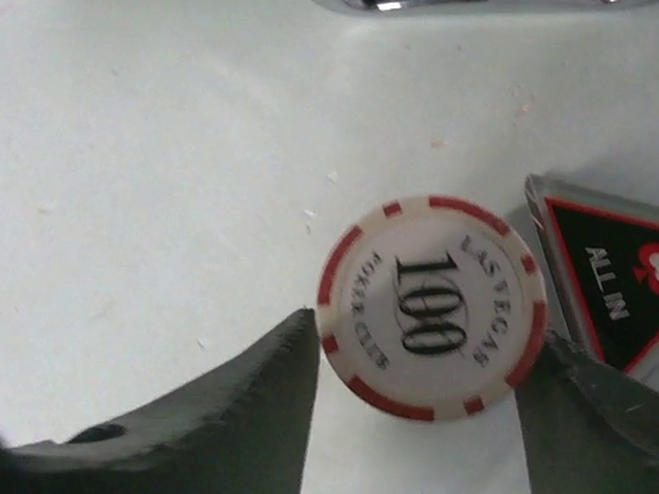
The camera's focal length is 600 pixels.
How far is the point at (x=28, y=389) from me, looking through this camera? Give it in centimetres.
The camera is 18.0 centimetres from the point at (x=28, y=389).
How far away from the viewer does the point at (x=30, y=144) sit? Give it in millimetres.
It's roughly 203 millimetres from the lens.
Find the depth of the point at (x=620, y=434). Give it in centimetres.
Maybe 7.0 centimetres.
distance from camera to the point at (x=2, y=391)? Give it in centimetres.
Around 18.2 centimetres.
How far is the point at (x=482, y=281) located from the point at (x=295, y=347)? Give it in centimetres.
~4.4 centimetres
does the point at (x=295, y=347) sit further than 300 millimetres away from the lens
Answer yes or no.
No
